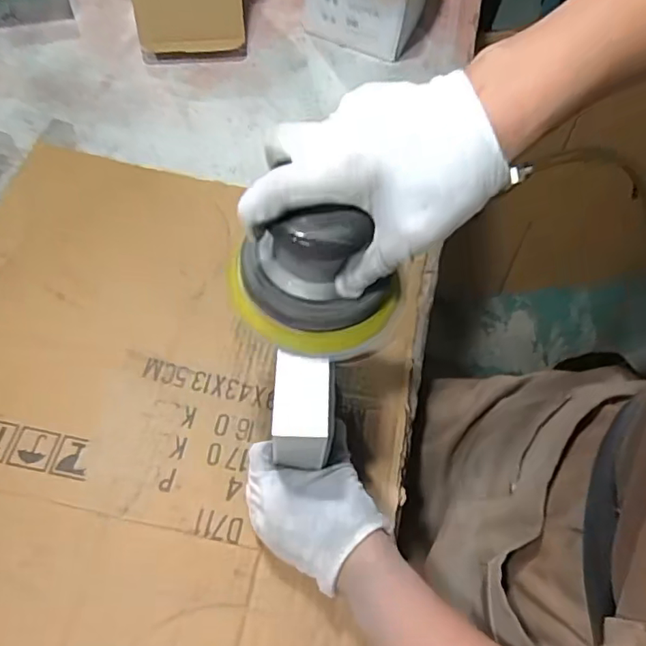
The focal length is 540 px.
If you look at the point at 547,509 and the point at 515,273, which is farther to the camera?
the point at 515,273

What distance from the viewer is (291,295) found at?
1.092ft

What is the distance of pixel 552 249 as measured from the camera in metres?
1.407

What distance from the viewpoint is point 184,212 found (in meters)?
0.567

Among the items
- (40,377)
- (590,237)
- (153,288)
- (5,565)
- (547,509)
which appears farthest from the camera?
(590,237)

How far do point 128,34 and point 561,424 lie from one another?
2.323 feet

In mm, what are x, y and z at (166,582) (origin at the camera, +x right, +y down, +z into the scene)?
(-115, 192, 379)

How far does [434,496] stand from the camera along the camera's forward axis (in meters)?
0.508

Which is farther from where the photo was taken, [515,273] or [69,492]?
[515,273]

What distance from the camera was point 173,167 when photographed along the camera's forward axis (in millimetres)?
621

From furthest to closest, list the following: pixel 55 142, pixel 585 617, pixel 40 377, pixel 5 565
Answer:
pixel 55 142 > pixel 40 377 > pixel 5 565 > pixel 585 617

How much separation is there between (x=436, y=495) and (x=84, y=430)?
0.321 m

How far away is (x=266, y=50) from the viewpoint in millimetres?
733

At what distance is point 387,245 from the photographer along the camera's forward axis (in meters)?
0.292

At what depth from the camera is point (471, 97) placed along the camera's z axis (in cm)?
28.8

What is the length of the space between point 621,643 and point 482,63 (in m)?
0.267

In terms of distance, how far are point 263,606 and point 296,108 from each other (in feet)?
1.843

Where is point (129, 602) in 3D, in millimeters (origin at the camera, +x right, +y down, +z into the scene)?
(-140, 202, 371)

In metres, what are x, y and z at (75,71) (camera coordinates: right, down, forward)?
(-0.300, -0.300, 0.684)

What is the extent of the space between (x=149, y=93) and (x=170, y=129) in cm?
7.2

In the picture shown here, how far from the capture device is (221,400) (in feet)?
1.510

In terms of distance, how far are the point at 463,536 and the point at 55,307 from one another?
40.6cm

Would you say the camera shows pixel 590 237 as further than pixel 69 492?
Yes
